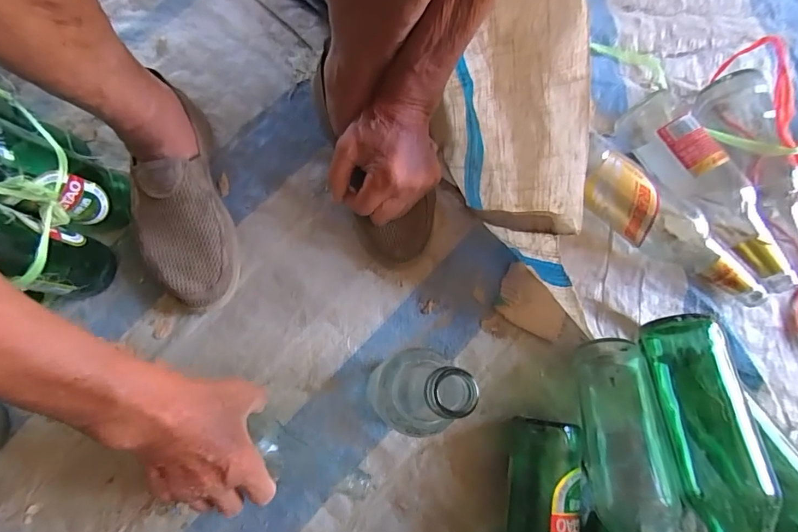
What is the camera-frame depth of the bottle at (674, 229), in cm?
49.2
